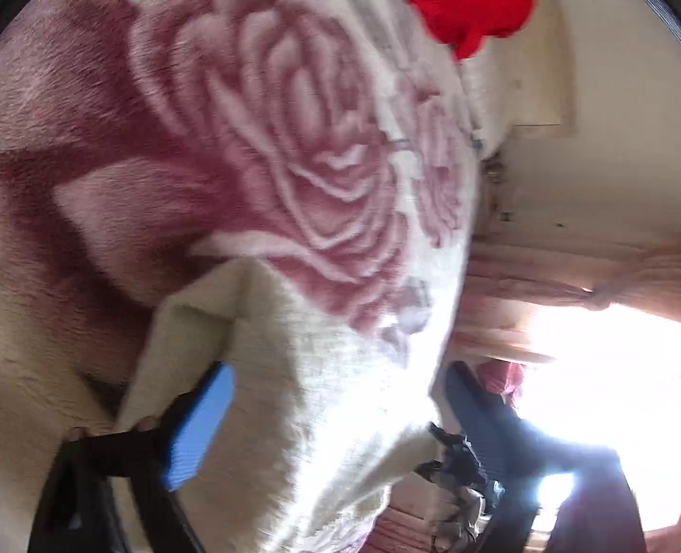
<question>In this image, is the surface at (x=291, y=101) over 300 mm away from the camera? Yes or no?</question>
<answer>no</answer>
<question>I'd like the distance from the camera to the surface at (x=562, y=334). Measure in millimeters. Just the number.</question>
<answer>1054</answer>
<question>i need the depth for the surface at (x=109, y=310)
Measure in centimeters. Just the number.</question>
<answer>11.1</answer>
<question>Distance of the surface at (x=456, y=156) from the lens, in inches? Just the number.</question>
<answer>27.4</answer>
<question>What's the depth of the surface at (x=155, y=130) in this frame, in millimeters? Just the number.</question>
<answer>117</answer>
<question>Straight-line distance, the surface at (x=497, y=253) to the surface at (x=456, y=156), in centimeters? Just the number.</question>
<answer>94.2</answer>
